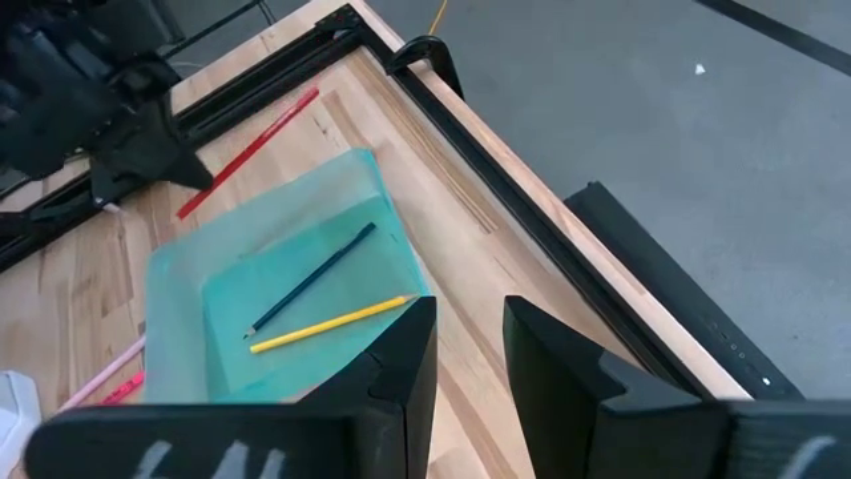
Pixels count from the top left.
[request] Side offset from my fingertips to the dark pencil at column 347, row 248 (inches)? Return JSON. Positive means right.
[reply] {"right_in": -4.0}
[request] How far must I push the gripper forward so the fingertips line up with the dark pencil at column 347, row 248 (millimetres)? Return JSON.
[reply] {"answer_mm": 329}
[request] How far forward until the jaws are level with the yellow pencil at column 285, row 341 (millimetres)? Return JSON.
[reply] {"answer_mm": 265}
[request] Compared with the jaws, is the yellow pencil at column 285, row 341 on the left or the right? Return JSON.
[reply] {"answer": "left"}
